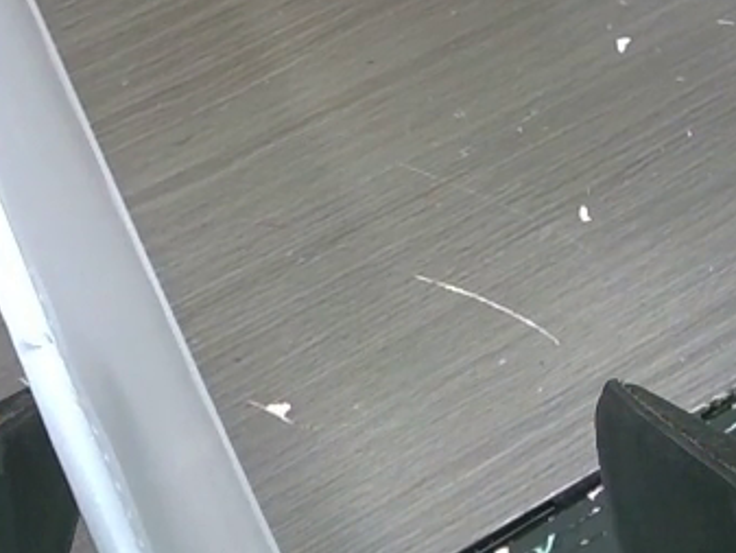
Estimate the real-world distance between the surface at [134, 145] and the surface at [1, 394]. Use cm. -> That's roughly 14.1 centimetres.
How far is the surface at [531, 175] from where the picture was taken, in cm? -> Maybe 45.6 centimetres.
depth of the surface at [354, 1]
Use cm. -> About 47.6 centimetres from the camera.
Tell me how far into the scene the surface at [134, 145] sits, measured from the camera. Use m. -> Roughly 0.441 metres.
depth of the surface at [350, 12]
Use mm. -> 474 millimetres from the camera.
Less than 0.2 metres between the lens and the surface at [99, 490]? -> Yep.
